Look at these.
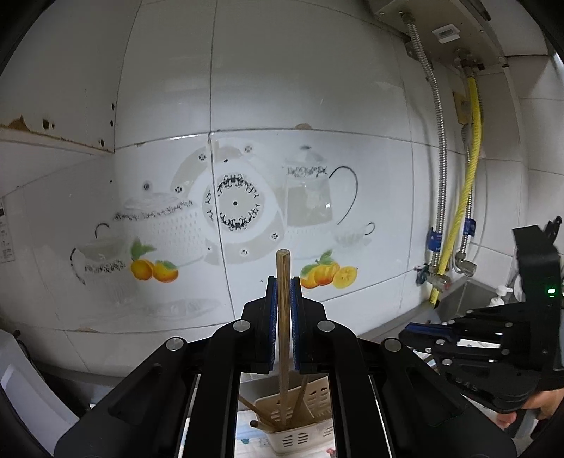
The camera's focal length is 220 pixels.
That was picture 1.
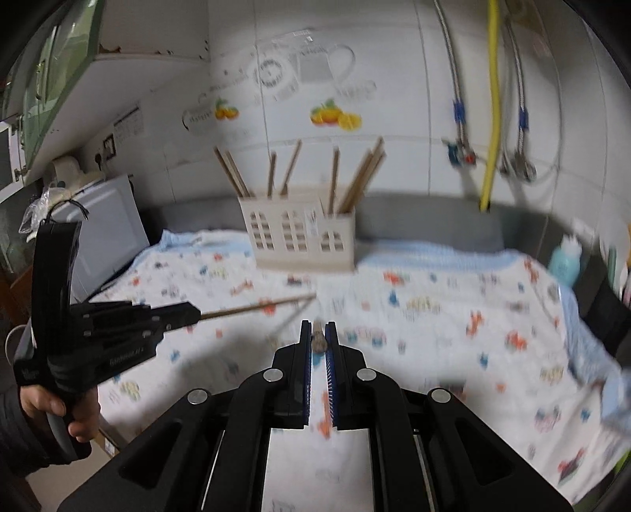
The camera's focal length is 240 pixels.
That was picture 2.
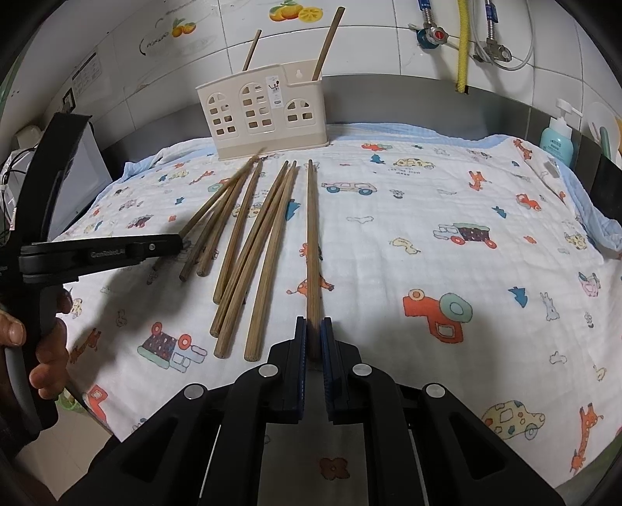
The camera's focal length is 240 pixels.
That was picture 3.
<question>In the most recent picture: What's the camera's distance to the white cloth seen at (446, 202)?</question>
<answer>Depth: 19.7 cm.</answer>
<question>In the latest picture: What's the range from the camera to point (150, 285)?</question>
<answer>Roughly 17.3 cm from the viewpoint.</answer>
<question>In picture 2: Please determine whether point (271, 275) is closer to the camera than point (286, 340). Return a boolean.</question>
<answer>false</answer>
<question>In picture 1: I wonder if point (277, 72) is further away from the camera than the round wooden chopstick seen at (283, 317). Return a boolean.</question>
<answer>true</answer>
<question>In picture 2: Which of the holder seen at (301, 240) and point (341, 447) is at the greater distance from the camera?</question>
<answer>The holder seen at (301, 240) is further away.</answer>
